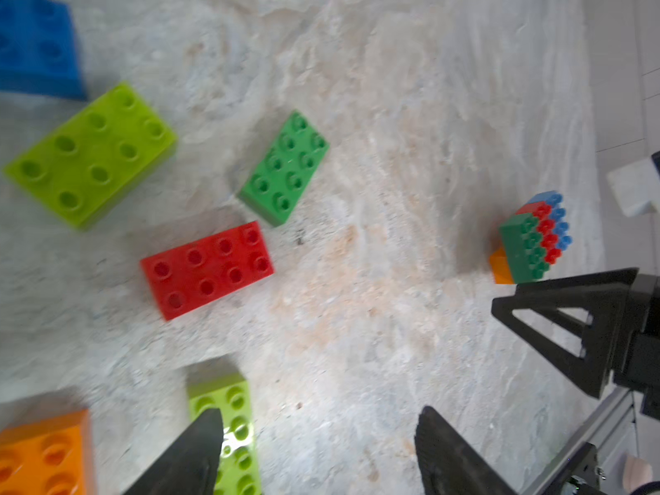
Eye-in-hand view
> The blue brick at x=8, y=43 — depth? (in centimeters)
It's roughly 11cm from the lens.
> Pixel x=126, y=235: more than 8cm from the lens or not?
Yes.
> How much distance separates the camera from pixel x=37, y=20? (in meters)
Maybe 0.11m.
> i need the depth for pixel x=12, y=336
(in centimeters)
11cm from the camera.
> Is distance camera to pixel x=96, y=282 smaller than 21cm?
Yes.
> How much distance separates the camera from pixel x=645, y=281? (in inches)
About 7in from the camera.
